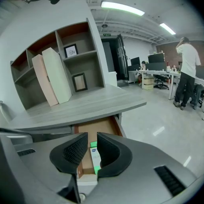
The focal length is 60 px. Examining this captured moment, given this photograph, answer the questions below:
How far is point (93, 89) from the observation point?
0.456m

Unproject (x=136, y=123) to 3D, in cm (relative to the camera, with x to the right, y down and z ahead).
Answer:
(57.4, 36.0, 91.8)

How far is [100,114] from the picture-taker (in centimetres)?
16.5

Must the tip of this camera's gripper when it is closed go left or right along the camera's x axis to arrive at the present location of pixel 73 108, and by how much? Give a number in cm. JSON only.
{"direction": "left", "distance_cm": 9.3}

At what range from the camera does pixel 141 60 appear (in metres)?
2.801

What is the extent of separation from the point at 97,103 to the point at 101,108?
41mm

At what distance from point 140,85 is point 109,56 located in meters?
2.183

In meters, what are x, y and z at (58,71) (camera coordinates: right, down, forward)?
(-0.229, -0.162, 0.250)

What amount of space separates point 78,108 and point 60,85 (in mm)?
188

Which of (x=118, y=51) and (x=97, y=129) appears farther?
(x=118, y=51)

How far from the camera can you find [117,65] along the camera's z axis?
3.024 metres

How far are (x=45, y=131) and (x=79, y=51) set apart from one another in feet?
2.060

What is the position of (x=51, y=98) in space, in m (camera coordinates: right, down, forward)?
(-0.296, -0.020, 0.288)

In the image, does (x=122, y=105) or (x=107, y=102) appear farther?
(x=107, y=102)

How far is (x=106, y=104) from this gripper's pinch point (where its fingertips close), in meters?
0.116

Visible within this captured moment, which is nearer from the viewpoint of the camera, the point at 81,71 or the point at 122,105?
the point at 122,105

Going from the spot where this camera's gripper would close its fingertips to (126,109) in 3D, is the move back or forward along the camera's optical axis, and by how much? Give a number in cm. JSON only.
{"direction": "forward", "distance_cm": 6.5}

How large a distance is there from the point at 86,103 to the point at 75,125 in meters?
0.114

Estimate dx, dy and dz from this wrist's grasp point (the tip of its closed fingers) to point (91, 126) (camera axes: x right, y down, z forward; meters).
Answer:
(-0.030, 0.066, 0.176)

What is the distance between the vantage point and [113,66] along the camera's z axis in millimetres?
3131

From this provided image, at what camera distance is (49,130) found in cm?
19.6

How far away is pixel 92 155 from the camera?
0.185 m

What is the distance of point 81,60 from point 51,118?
19.83 inches

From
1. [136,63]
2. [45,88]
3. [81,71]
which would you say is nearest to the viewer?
[45,88]

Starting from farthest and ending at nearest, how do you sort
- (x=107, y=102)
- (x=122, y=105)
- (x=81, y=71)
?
(x=81, y=71) > (x=107, y=102) > (x=122, y=105)

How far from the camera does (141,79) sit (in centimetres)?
266.5

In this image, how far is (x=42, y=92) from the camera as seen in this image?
0.452 meters
